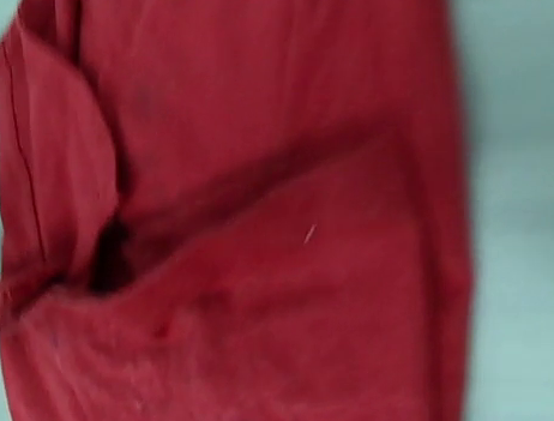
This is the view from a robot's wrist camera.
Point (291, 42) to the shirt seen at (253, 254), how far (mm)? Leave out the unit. 82
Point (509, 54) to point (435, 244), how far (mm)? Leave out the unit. 68
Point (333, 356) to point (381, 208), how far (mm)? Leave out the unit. 54
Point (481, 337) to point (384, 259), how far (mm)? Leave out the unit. 42
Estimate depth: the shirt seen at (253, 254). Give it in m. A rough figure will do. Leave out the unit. 0.19
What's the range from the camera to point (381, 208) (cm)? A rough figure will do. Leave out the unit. 17
